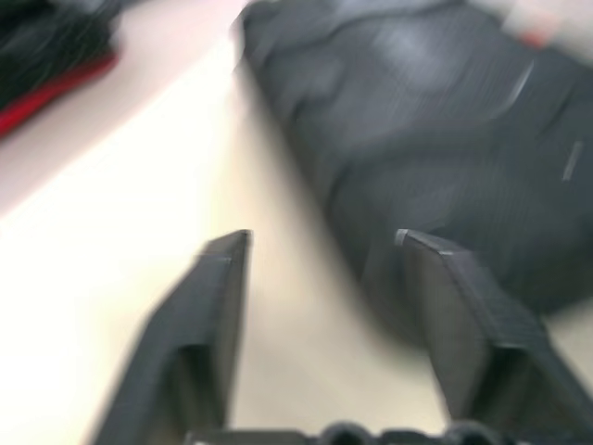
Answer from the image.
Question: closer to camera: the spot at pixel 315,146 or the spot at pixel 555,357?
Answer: That would be the spot at pixel 555,357.

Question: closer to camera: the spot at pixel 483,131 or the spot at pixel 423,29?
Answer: That would be the spot at pixel 483,131.

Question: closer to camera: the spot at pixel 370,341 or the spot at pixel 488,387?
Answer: That would be the spot at pixel 488,387.

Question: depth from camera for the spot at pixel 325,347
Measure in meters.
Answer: 0.146 m or so.

